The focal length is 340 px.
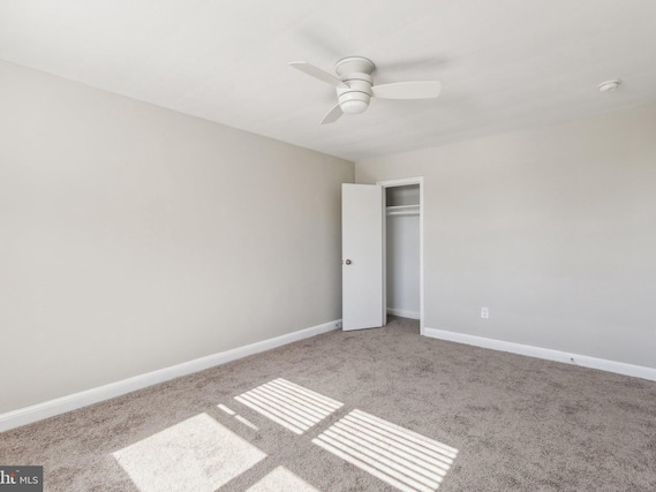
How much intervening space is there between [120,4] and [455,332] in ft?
13.8

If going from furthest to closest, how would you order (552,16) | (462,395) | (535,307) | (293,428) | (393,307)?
(393,307) → (535,307) → (462,395) → (293,428) → (552,16)

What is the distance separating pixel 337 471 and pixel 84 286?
2212mm

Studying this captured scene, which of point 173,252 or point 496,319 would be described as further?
point 496,319

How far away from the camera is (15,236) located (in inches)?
89.8

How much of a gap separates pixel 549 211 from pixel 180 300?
372 cm

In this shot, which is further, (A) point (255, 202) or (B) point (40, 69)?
(A) point (255, 202)

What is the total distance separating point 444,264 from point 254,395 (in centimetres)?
270

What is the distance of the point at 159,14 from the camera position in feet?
5.85

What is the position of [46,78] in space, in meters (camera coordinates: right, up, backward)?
(-1.97, 1.17, -2.40)

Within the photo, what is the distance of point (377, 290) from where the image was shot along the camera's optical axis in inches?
187

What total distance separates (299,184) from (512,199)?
2.45 m

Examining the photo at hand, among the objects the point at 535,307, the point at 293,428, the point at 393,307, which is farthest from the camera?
the point at 393,307

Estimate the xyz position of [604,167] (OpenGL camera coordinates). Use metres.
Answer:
(2.59, 0.73, -3.14)

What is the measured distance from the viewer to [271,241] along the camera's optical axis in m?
3.91

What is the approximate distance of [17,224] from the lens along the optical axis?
229 centimetres

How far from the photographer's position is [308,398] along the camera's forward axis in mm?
2666

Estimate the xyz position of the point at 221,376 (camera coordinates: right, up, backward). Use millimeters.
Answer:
(-964, -1186, -3100)

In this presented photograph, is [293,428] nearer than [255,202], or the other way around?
[293,428]

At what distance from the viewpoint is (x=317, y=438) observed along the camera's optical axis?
2126 millimetres

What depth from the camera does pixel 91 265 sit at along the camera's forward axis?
2601 mm

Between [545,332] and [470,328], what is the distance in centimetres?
77

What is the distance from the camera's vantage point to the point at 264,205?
3831mm
